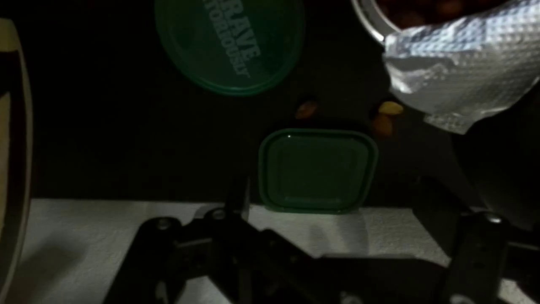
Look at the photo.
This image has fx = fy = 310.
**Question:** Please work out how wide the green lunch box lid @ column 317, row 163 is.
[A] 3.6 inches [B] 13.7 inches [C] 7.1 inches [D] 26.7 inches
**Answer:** [A] 3.6 inches

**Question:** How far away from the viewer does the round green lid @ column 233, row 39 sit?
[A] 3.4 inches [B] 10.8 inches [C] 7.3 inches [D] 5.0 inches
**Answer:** [C] 7.3 inches

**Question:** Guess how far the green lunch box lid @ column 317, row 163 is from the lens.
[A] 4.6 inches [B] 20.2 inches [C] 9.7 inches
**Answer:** [C] 9.7 inches

